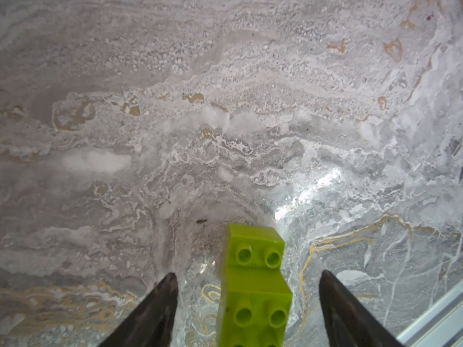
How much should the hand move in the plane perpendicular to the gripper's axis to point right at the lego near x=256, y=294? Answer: Go 0.3 centimetres right and 0.2 centimetres down.
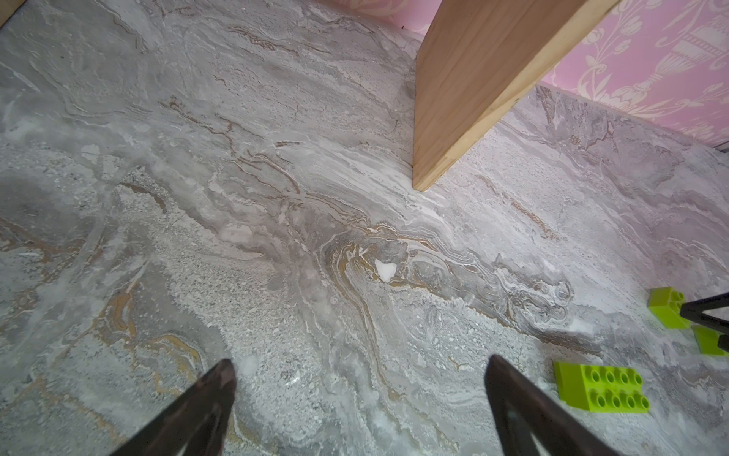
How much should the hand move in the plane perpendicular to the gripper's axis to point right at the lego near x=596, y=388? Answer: Go 19.3 centimetres right and 12.0 centimetres down.
